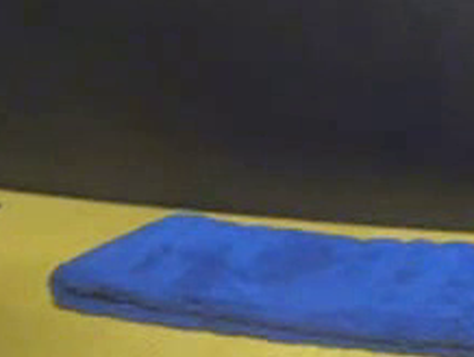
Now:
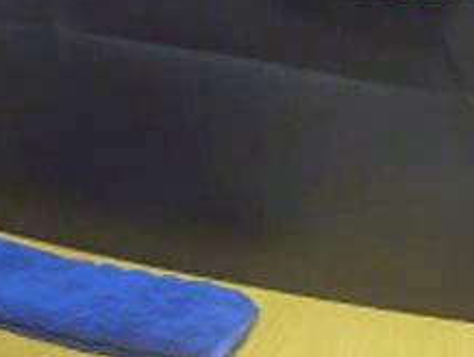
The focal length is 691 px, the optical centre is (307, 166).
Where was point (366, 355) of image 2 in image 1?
out of view
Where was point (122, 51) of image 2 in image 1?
out of view
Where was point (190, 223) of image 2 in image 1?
out of view
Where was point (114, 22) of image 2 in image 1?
out of view
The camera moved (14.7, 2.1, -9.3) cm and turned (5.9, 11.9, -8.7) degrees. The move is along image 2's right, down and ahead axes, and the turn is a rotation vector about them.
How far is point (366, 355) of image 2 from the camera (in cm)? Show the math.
Match in image 1: out of view, so can't triangulate
Depth by eye ≈ 50.7 cm
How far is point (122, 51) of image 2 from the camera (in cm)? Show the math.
Match in image 1: out of view, so can't triangulate
Depth by eye ≈ 59.8 cm
